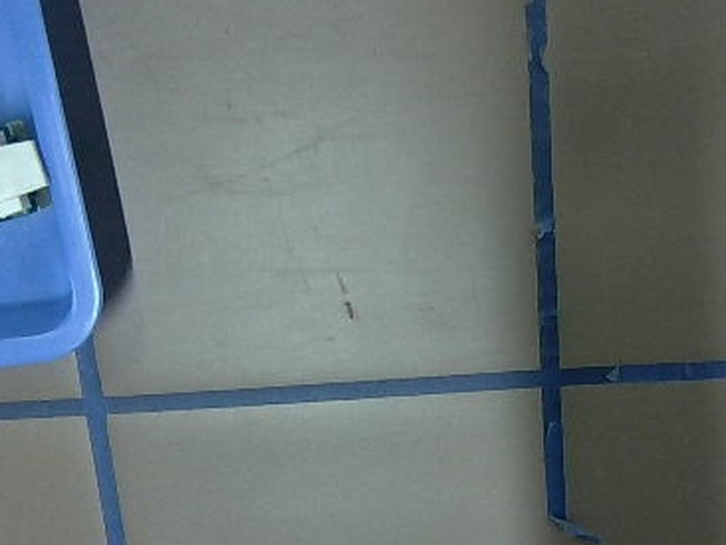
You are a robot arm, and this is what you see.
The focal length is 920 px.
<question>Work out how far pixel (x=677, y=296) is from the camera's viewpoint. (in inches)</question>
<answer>It's roughly 18.1 inches from the lens.</answer>
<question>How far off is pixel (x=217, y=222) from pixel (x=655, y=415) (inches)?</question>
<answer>My estimate is 9.8 inches.</answer>
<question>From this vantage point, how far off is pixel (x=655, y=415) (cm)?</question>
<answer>About 47.9 centimetres from the camera.</answer>
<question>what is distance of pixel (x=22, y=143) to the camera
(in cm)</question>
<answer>Maybe 43.5 centimetres.</answer>
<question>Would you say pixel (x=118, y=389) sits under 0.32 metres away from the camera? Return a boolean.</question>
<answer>false</answer>
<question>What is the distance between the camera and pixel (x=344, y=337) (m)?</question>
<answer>Pixel (x=344, y=337) sits about 0.484 metres away.</answer>
